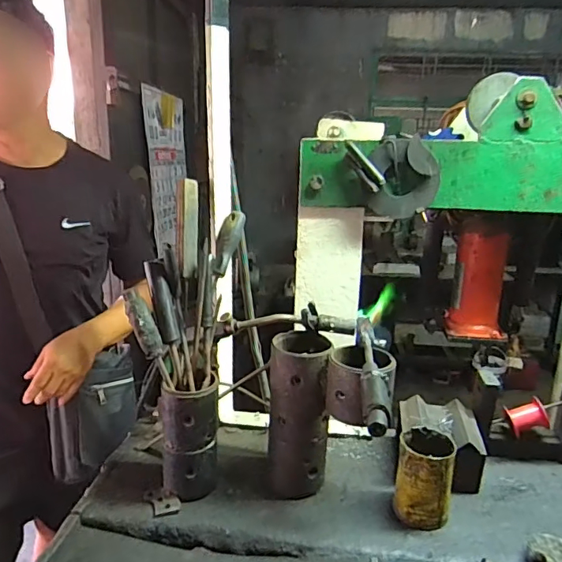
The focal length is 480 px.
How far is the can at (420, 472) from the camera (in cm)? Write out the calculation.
Edge pixels: (429, 428), (418, 529)
Real size ~ 14.3 cm
Size in the image = sqrt((429 - 418)**2 + (529 - 428)**2) = 102 px
Depth = focal length * real size / size in the image = 480 * 14.3 / 102 = 67.3 cm
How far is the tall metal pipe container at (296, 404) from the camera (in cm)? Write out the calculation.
Edge pixels: (302, 330), (294, 499)
Real size ~ 25.1 cm
Size in the image = sqrt((302 - 294)**2 + (499 - 330)**2) = 169 px
Depth = focal length * real size / size in the image = 480 * 25.1 / 169 = 71.3 cm
